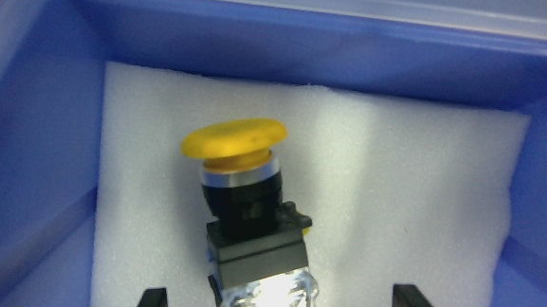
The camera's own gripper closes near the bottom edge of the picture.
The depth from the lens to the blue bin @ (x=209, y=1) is 0.140 m.
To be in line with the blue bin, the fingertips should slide 0.024 m left.
